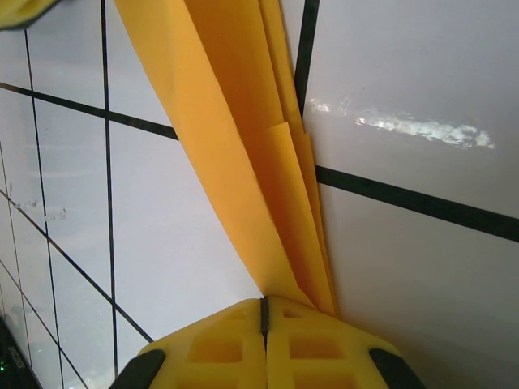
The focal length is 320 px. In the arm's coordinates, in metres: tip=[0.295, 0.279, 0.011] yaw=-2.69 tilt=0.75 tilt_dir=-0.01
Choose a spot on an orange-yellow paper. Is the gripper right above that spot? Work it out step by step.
Orange-yellow paper: at (204, 54)
Where the gripper would land: (273, 311)
Offset right in the picture ≈ -0.008 m
Offset up in the picture ≈ 0.072 m
Picture right, in the arm's axes = (cos(yaw), sin(yaw)) = (cos(-2.69), sin(-2.69)) = (-0.900, -0.436)
Picture up, in the arm's axes = (-sin(yaw), cos(yaw)) = (0.436, -0.900)
Move = offset right × picture right + offset up × picture up = -0.008 × (-0.900, -0.436) + 0.072 × (0.436, -0.900) = (0.039, -0.061) m
New position = tip + move = (0.295, 0.279) + (0.039, -0.061) = (0.334, 0.218) m
Length of the move = √(0.039² + (-0.061)²) = 0.072 m
Lined up (within 0.02 m)? 0.072 ≥ 0.02, so no
